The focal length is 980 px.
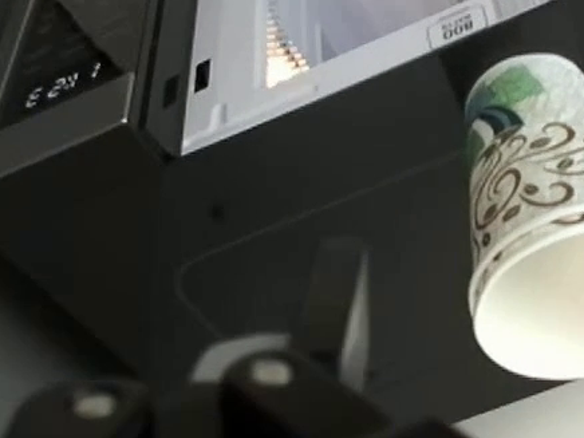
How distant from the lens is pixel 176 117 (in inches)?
19.59

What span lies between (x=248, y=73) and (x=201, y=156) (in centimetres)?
5.6

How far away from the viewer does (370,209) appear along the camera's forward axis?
0.495 metres

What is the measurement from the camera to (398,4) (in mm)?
699

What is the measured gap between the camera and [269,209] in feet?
1.630

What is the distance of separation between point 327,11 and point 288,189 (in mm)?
224

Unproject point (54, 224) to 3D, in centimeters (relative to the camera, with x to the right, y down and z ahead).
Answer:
(-11.3, 0.2, 50.4)

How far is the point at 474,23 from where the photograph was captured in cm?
43.6

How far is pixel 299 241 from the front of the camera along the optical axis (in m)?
0.510

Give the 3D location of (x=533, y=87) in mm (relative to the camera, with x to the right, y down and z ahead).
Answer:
(104, -56, 410)

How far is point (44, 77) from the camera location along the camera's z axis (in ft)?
1.769

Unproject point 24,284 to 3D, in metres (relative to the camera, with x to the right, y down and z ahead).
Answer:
(-0.153, 0.038, 0.607)

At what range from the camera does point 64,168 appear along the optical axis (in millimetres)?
479

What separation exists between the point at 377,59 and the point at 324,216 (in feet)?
0.288

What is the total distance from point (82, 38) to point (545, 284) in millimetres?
309

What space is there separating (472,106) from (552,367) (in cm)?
12.7

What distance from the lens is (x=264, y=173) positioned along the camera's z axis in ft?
1.582
